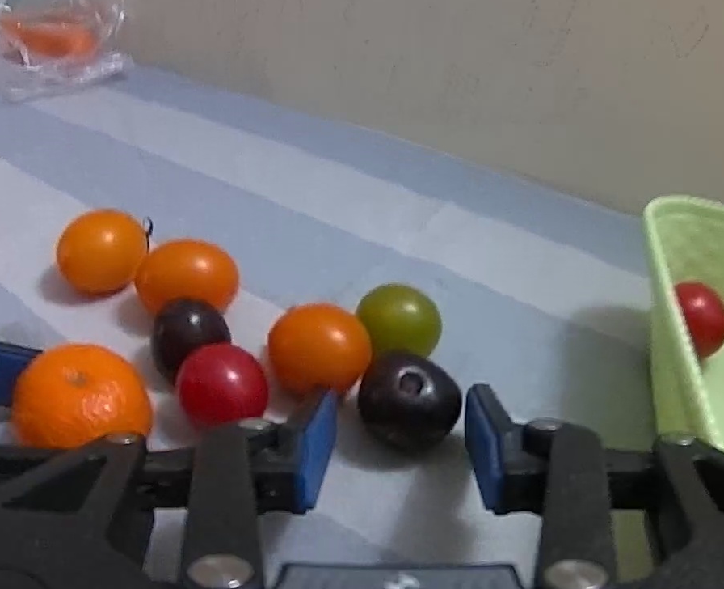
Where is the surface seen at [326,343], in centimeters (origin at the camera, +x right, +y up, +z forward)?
(-1.0, -1.4, 16.8)

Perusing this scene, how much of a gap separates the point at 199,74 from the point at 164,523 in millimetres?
362

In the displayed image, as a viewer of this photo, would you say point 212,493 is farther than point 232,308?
No

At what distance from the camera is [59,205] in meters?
0.255

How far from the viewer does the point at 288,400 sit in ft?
0.584

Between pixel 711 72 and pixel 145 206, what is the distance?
0.954ft

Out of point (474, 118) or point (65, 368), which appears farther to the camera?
point (474, 118)

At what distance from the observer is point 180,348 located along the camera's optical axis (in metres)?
0.170

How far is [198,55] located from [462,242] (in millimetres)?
265

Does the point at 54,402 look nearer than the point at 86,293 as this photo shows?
Yes

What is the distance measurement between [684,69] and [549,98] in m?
0.079

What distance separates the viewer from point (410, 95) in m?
0.351

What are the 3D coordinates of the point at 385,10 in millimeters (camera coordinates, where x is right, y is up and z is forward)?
(12, 168, 329)

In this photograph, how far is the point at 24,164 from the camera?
0.937 ft

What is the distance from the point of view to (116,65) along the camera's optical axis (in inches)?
15.38

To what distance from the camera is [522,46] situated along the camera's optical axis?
30.4 centimetres

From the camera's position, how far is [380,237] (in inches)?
10.29

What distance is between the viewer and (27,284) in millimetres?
209

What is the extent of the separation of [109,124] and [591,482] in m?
0.343

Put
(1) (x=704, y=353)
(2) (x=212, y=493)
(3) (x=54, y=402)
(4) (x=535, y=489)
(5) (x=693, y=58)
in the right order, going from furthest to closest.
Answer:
(5) (x=693, y=58)
(1) (x=704, y=353)
(3) (x=54, y=402)
(4) (x=535, y=489)
(2) (x=212, y=493)

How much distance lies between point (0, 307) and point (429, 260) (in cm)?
17.4

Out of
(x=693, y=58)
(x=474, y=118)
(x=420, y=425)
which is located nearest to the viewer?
(x=420, y=425)

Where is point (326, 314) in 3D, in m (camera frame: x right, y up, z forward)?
(-0.010, -0.006, 0.174)
